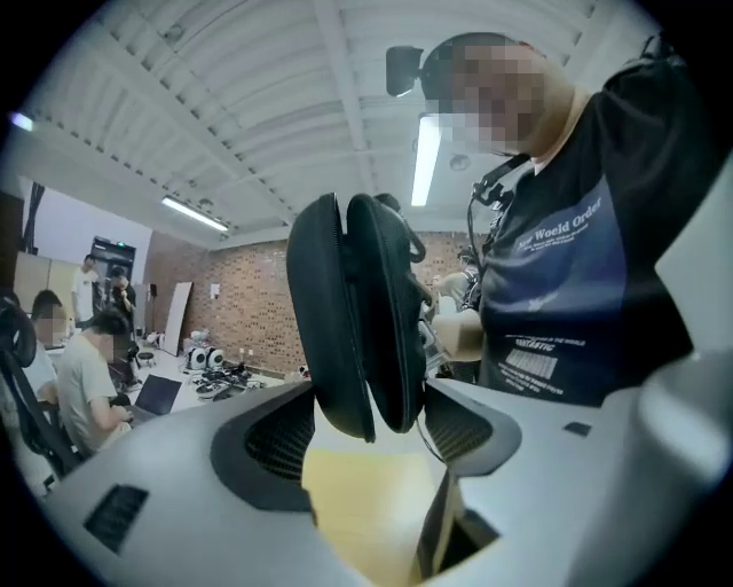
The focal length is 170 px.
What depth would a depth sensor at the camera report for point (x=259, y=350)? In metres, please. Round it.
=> About 2.8 meters
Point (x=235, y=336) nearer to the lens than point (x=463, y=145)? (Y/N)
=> N
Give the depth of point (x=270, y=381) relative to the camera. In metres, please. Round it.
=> About 2.5 meters
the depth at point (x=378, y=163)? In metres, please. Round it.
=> About 1.8 meters
